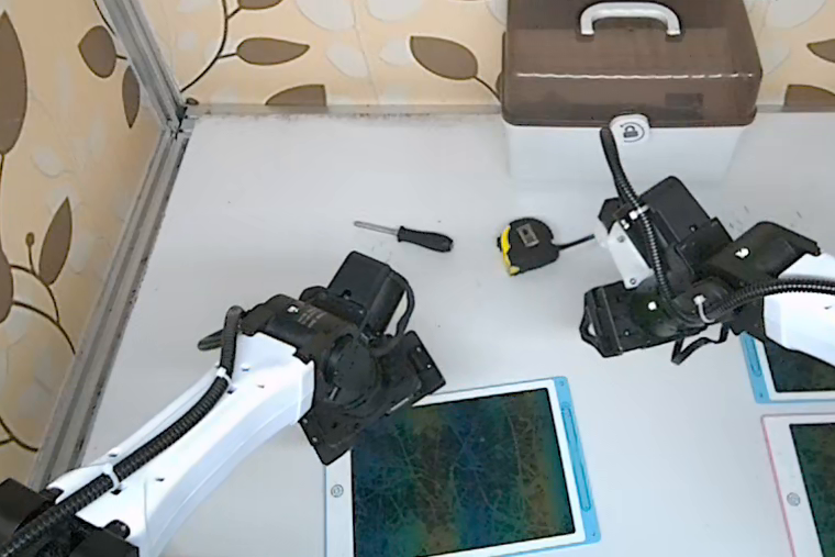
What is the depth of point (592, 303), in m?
0.778
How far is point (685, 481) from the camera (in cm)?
88.3
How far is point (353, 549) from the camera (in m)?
0.835
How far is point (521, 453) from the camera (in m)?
0.898
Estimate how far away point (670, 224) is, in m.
0.662
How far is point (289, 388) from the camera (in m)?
0.563
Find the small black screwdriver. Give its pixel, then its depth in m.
(407, 235), 1.073 m
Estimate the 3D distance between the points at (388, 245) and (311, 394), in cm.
49.2
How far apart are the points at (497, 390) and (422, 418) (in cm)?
9.2
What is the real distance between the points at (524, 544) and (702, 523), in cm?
19.0
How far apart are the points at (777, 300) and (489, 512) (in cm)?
44.3
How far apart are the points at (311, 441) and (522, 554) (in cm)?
25.3
